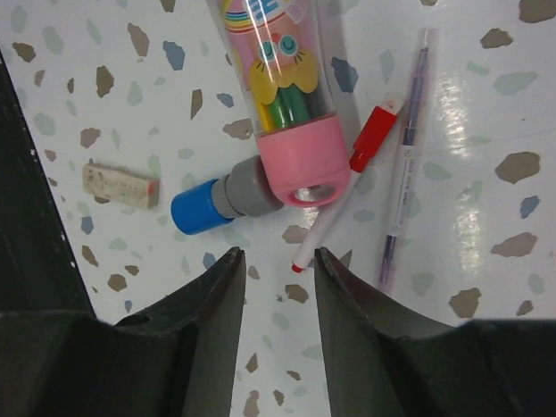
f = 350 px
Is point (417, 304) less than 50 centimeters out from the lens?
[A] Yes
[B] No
A

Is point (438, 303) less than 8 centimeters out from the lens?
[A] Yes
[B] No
B

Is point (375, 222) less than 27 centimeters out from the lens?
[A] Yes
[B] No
A

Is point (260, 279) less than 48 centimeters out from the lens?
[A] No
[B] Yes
B

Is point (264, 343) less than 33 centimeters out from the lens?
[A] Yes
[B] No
A

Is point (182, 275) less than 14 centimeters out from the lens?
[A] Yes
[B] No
B

